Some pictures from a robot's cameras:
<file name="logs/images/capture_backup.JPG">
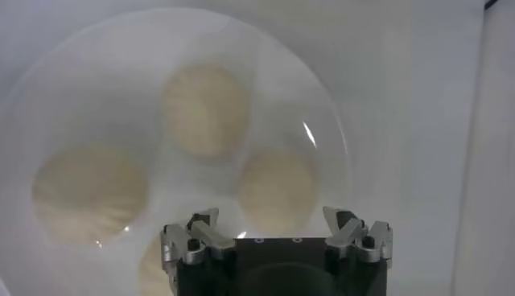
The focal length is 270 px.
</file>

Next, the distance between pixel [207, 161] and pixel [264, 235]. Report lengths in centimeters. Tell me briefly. 9.6 centimetres or so.
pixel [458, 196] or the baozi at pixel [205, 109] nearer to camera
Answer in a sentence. The baozi at pixel [205, 109] is nearer.
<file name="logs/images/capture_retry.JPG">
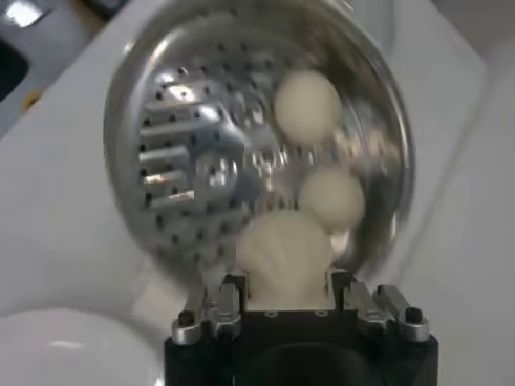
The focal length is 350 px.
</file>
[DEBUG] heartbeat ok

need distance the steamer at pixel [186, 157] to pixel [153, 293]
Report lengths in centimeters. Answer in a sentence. It comes to 21.1 centimetres.
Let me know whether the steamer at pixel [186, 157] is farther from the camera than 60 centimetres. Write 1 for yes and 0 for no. 0
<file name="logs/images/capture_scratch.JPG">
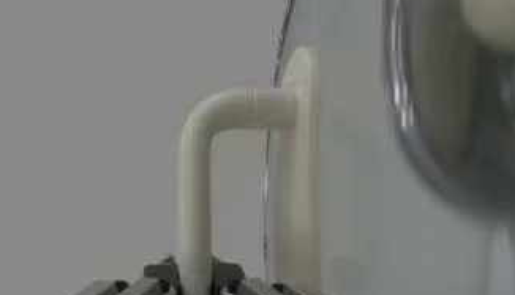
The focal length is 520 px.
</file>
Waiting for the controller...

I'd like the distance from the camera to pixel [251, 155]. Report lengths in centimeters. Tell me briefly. Close to 54.0 centimetres.
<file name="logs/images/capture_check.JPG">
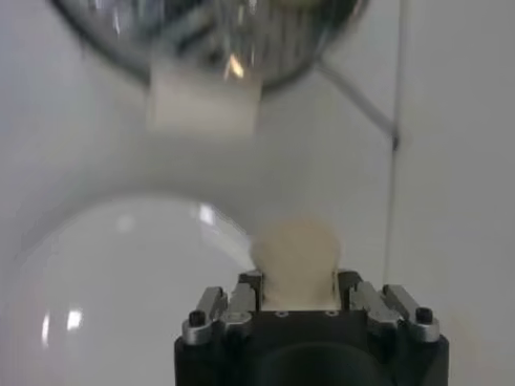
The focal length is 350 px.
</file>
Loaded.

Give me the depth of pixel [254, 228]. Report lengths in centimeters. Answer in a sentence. I'd say 47.6 centimetres.
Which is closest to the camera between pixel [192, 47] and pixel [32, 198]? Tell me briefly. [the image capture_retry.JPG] Pixel [192, 47].
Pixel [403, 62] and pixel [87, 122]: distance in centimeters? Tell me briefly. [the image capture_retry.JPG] Roughly 55.8 centimetres in a straight line.
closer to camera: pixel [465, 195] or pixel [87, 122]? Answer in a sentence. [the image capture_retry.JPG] The closer one is pixel [87, 122].
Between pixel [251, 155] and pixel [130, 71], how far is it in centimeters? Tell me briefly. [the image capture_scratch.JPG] Around 15.1 centimetres, point to point.
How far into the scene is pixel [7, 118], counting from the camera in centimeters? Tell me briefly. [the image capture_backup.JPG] 20.3 centimetres from the camera.
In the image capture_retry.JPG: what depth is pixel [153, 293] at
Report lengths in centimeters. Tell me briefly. Somewhere near 46.0 centimetres.
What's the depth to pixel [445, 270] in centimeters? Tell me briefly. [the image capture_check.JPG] 56.7 centimetres, roughly.
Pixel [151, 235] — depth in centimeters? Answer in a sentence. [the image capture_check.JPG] Its depth is about 43.2 centimetres.
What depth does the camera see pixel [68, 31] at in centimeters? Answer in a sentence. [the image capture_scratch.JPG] Its depth is about 50.3 centimetres.
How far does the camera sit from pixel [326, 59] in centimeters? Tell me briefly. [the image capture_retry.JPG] 38.6 centimetres or so.
